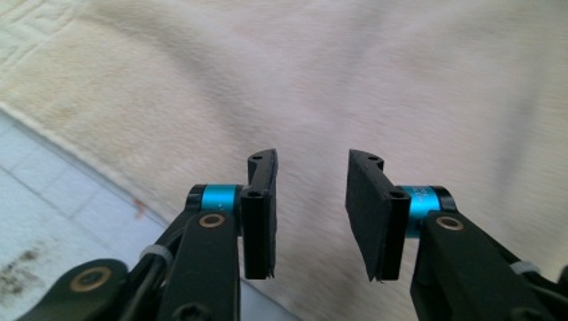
Input: Of point <261, 51> and the pale blue mat at <46, 201>, which one is farther from the camera?
[A] point <261, 51>
[B] the pale blue mat at <46, 201>
Output: [A]
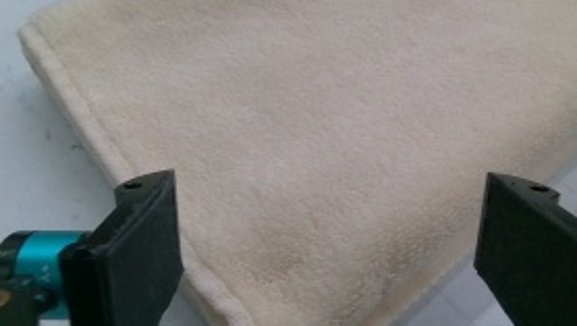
Input: Of the mat at <297, 123> and point <239, 295>, which one is farther from the camera?
[A] the mat at <297, 123>
[B] point <239, 295>
Output: [A]
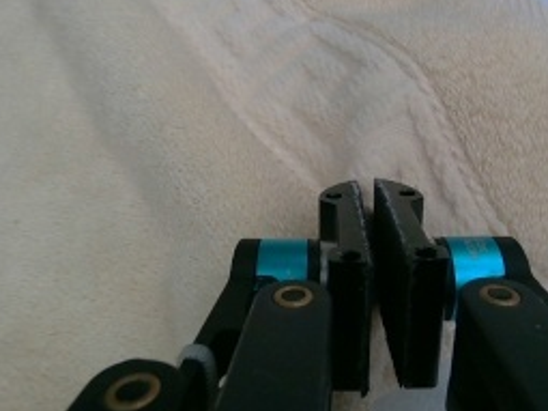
Input: Of the towel at <24, 162> and point <26, 22>, which one is farther from the camera?
[A] the towel at <24, 162>
[B] point <26, 22>
Output: [B]
